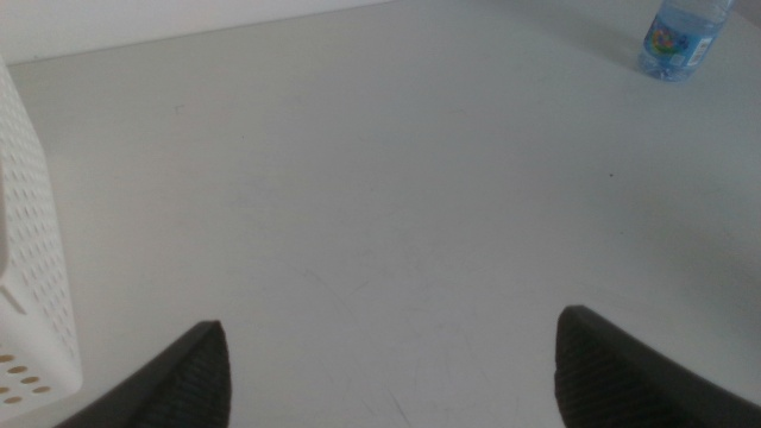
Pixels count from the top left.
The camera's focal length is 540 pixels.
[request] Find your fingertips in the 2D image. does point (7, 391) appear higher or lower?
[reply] lower
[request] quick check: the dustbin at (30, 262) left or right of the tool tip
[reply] left
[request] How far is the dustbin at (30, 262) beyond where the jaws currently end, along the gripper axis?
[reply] 7.0 inches
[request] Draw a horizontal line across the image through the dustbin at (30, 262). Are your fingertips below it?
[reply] yes
